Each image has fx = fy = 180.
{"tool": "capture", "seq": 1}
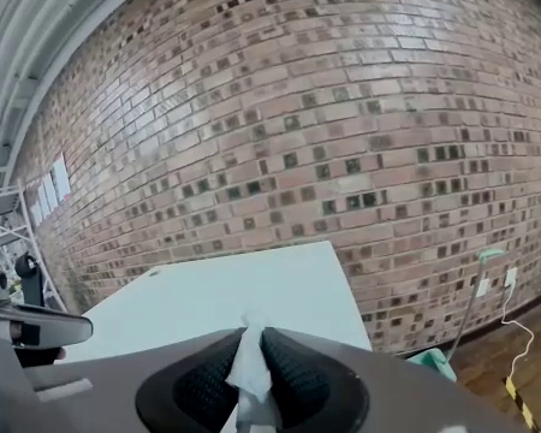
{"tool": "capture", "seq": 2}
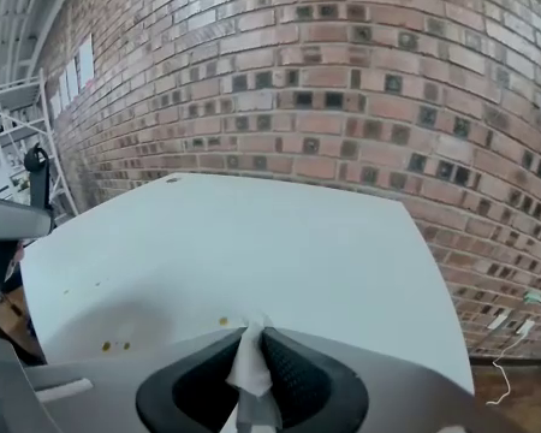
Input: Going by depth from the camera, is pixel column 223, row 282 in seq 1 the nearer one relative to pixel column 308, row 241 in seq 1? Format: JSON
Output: {"estimate": true}
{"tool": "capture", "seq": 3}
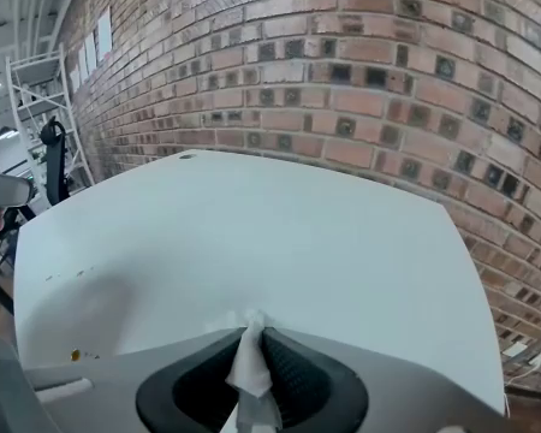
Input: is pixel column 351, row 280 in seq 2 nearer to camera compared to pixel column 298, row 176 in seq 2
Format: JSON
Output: {"estimate": true}
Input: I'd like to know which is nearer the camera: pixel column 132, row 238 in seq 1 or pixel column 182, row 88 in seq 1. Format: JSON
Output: {"estimate": "pixel column 182, row 88 in seq 1"}
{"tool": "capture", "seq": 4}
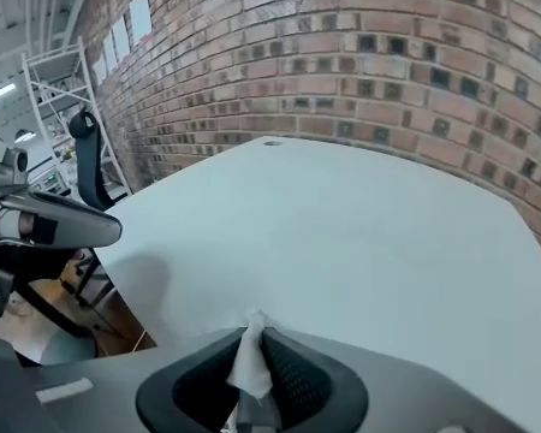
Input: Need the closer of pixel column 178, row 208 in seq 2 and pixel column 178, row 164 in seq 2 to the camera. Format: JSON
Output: {"estimate": "pixel column 178, row 208 in seq 2"}
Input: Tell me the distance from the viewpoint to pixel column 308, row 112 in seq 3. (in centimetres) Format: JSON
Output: {"estimate_cm": 42.5}
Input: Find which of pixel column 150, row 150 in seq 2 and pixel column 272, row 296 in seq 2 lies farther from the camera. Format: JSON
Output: {"estimate": "pixel column 150, row 150 in seq 2"}
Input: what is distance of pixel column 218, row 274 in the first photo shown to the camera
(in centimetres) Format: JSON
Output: {"estimate_cm": 51.7}
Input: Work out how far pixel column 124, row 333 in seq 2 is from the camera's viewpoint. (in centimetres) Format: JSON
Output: {"estimate_cm": 12.1}
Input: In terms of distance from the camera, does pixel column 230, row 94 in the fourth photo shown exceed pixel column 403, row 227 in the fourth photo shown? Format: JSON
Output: {"estimate": true}
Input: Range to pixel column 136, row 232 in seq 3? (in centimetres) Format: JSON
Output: {"estimate_cm": 20.5}
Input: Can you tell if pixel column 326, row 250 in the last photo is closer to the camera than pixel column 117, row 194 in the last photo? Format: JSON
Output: {"estimate": true}
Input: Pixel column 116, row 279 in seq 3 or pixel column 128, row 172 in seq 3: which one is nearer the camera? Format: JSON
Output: {"estimate": "pixel column 116, row 279 in seq 3"}
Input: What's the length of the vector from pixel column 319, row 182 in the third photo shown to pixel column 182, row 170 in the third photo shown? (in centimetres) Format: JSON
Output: {"estimate_cm": 32.6}
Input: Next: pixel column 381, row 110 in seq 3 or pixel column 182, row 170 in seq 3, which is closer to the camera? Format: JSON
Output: {"estimate": "pixel column 381, row 110 in seq 3"}
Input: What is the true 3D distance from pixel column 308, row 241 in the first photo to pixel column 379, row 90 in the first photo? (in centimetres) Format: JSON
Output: {"estimate_cm": 57.0}
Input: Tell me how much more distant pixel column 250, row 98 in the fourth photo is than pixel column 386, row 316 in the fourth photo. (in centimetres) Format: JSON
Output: {"estimate_cm": 47.9}
